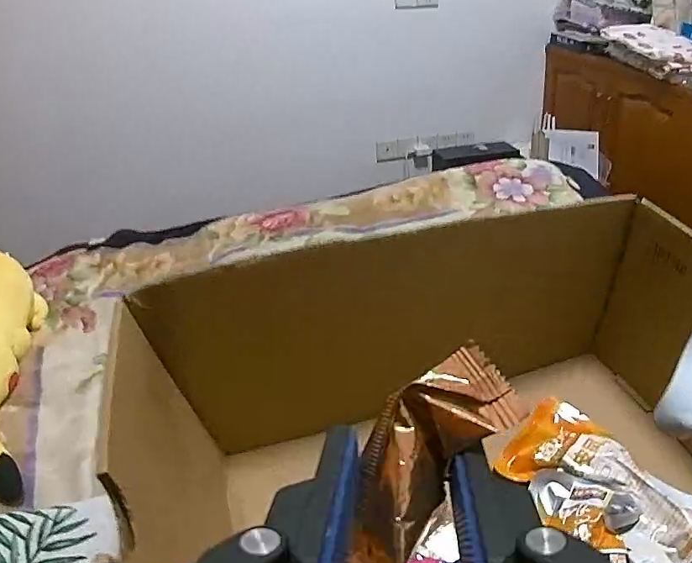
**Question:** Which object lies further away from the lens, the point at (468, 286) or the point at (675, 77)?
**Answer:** The point at (675, 77).

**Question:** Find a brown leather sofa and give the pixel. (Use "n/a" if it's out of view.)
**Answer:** n/a

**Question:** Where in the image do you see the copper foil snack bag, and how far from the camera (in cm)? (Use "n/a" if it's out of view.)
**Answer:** (423, 424), 10.8 centimeters

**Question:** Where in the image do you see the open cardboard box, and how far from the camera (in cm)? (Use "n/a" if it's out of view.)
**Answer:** (378, 290), 26.3 centimeters

